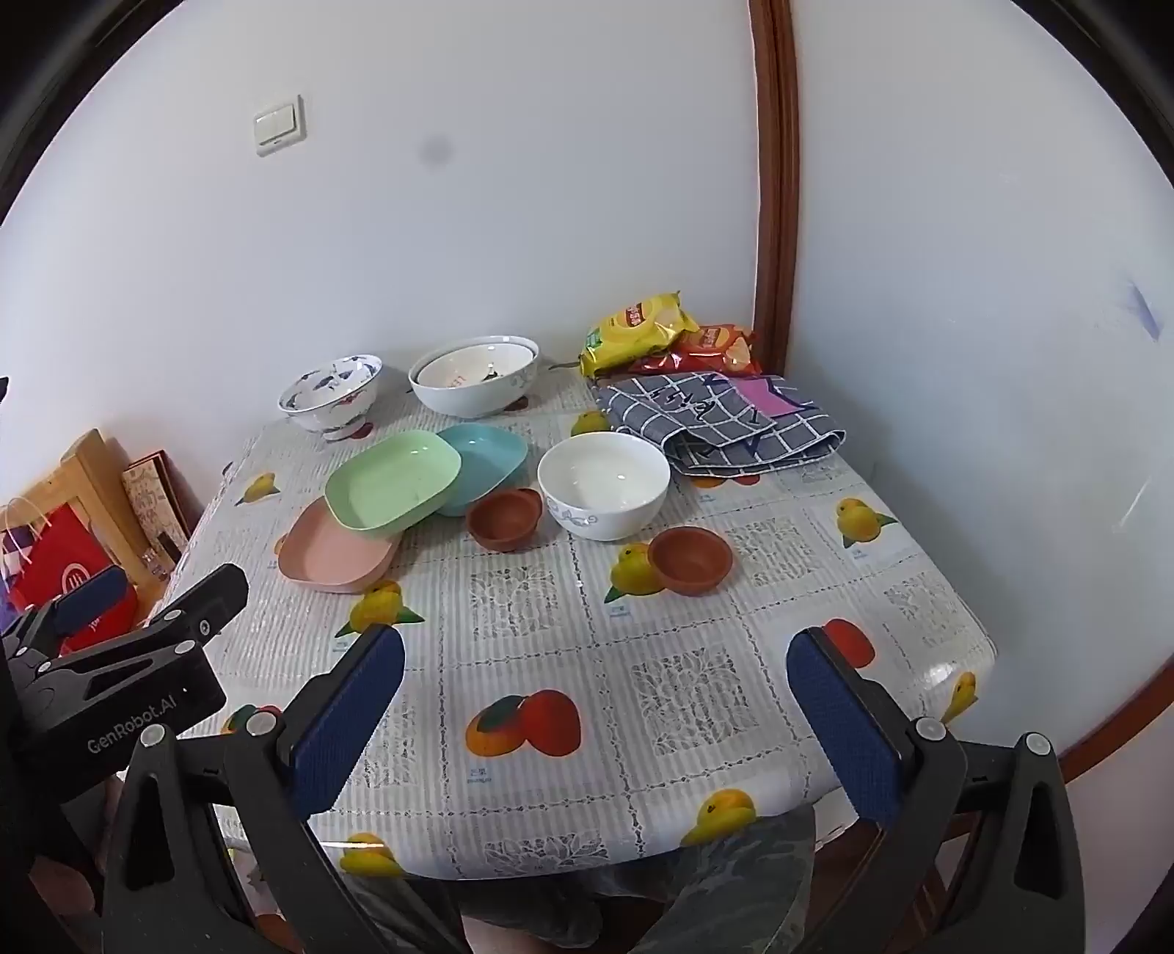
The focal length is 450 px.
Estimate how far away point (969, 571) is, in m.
0.425
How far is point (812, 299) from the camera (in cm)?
65.2
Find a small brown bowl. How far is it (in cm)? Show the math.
Position in the image: (690, 561)
Opposite edges: (660, 577), (722, 538)
Apparent span = sqrt((722 - 660)**2 + (577 - 538)**2) = 73 px
Actual span ~ 6.4 cm
Distance = focal length * actual span / apparent span = 450 * 6.4 / 73 = 39.5 cm
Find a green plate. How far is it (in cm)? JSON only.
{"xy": [401, 478], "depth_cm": 45.8}
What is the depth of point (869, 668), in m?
0.298
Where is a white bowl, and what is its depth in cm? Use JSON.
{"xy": [605, 481], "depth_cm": 46.1}
